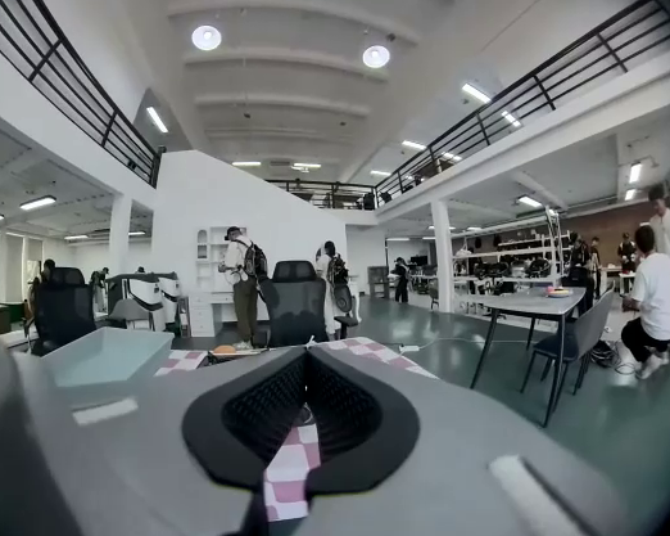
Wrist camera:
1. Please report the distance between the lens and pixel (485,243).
Around 3.66 meters.
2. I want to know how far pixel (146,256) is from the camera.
Around 4.59 meters.
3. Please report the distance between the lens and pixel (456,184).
Around 3.35 meters.
